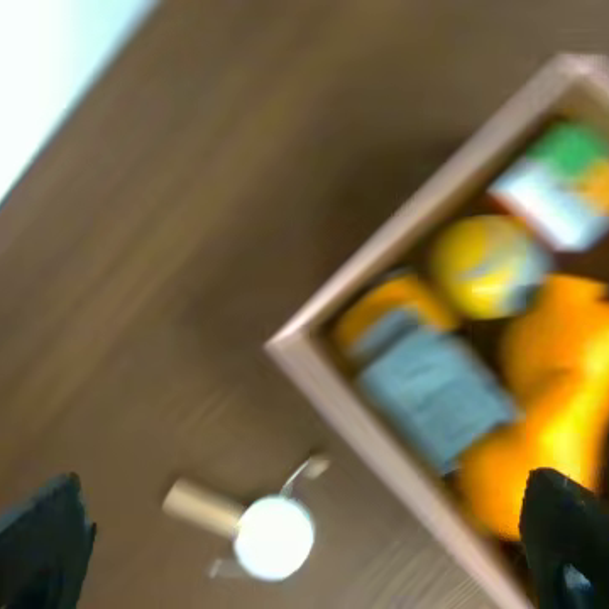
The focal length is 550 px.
The approach-axis offset between the TCP and the yellow toy at <577, 344> is sixteen centimetres.
To be level with the multicoloured two-by-two puzzle cube at <570, 186>, the gripper must still advance twenty centimetres.
For the TCP to aim directly at the multicoloured two-by-two puzzle cube at <570, 186>, the required in-plane correction is thirteen centimetres to the right and zero centimetres up.
The side-to-side move that centers the gripper on the yellow toy at <577, 344> is thirteen centimetres to the right.
